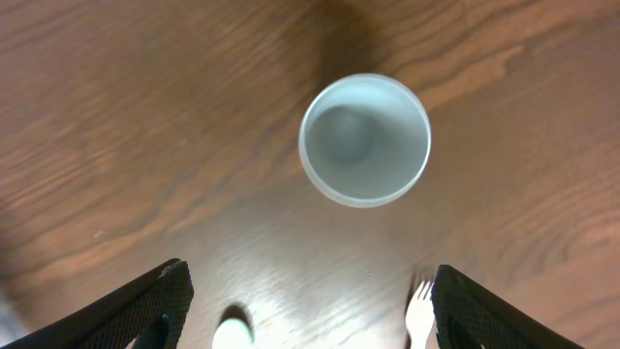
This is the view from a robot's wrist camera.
Prompt: How far left/right must the TCP travel to sit in line with the cup seen at x=365, y=141 in centimetres?
Response: 4.7 cm right.

Prompt: find the forward offset of the cup seen at x=365, y=141 from the fingertips along the approach axis
Answer in centimetres.
Response: 17.8 cm.

